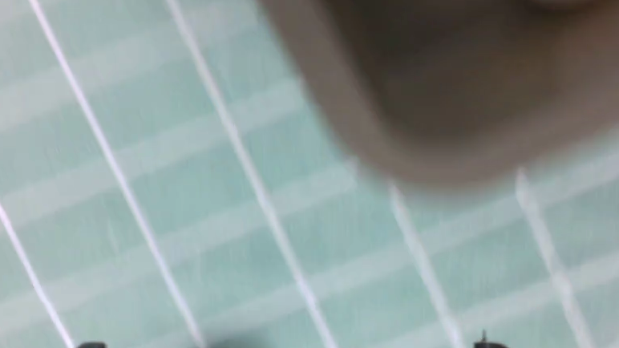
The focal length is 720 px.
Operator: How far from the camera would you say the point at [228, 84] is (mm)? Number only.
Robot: 289
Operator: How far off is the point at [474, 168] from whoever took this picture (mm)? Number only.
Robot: 199
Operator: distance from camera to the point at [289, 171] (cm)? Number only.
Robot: 29.3
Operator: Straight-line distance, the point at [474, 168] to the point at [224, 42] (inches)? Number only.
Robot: 5.1
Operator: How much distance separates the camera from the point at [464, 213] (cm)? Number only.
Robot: 30.0
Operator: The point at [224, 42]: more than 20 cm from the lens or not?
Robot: Yes
